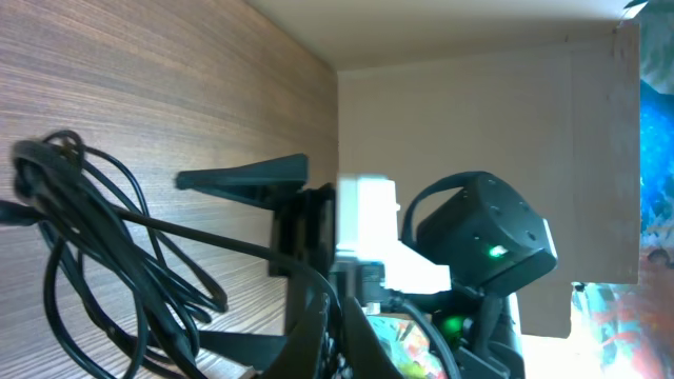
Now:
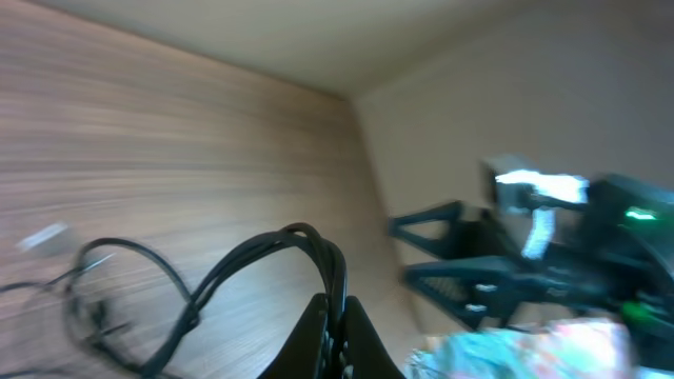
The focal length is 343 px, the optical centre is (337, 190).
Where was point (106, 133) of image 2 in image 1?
[93, 35]
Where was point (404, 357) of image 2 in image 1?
hidden
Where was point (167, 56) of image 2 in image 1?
out of view
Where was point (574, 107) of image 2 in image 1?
[530, 151]
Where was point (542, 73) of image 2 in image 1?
[516, 111]
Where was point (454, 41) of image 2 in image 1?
[453, 53]
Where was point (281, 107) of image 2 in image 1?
[275, 60]
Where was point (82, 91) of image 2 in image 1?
out of view
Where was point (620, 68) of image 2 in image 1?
[576, 132]
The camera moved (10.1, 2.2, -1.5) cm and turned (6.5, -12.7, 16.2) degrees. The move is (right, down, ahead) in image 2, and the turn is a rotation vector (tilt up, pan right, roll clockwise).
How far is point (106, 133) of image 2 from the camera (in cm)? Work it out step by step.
Same point in image 1: (93, 35)
Lens distortion: small
Without the rotation = (93, 35) rotated by (-6.5, 12.7, -16.2) degrees = (176, 147)
Shift in x = 176 - 106 = 70 px
Pixels from centre = 176 - 337 = -161 px
Depth = (focal length * move right - pixels from centre * move ahead) / shift = (343 * 10.1 - (-161) * (-1.5)) / 70 = (3464.3 - 241.5) / 70 = 3222.8 / 70 = 46.0 cm
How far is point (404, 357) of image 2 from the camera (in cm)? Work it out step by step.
Same point in image 1: hidden, so can't triangulate
Depth by eye ≈ 91.9 cm
